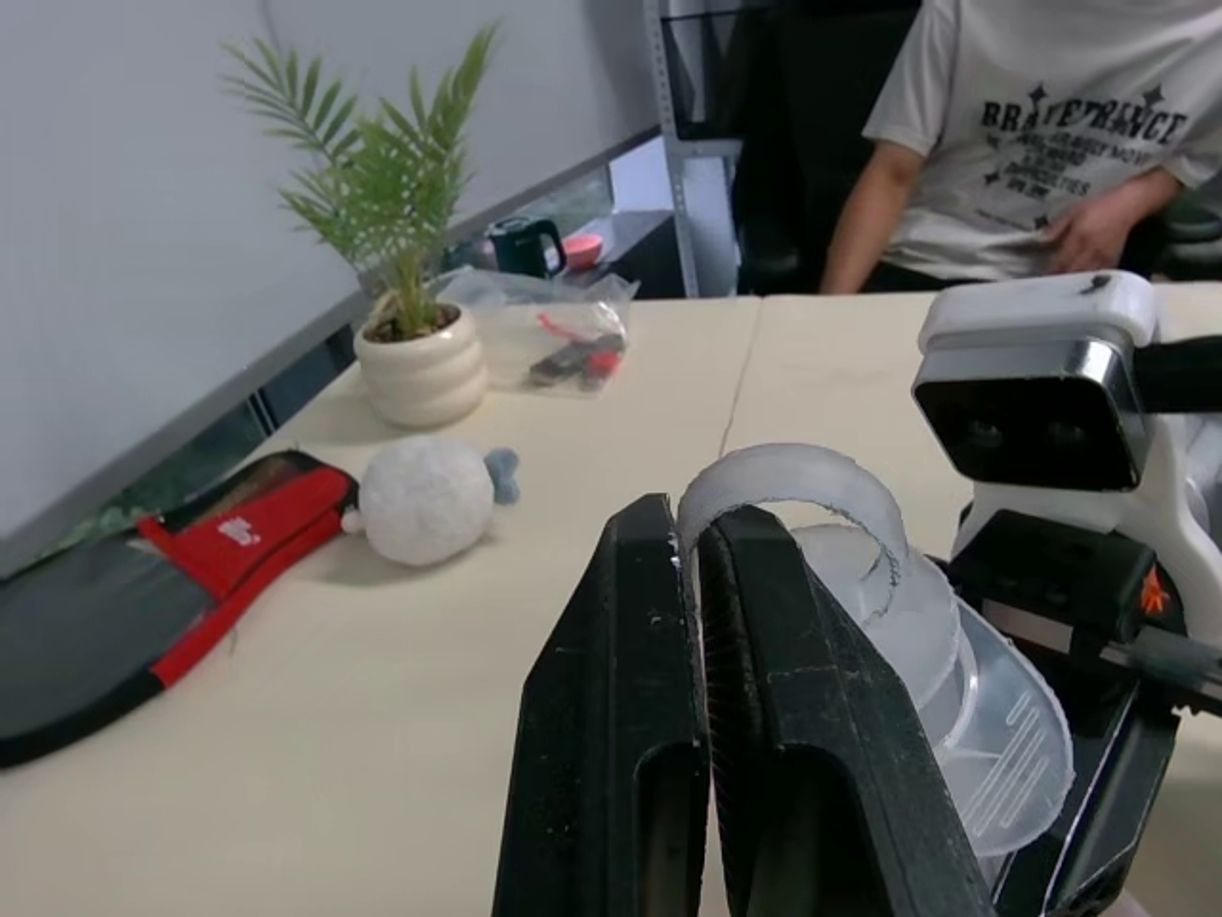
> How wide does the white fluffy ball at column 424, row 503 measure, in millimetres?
75 millimetres
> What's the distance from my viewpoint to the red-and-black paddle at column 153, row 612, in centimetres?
42.3 centimetres
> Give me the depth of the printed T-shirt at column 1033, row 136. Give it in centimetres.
99.1 centimetres
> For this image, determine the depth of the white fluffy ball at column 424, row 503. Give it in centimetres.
42.2 centimetres
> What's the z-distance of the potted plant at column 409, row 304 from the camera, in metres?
0.573 metres
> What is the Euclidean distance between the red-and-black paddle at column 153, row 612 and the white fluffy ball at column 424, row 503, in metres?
0.167 metres
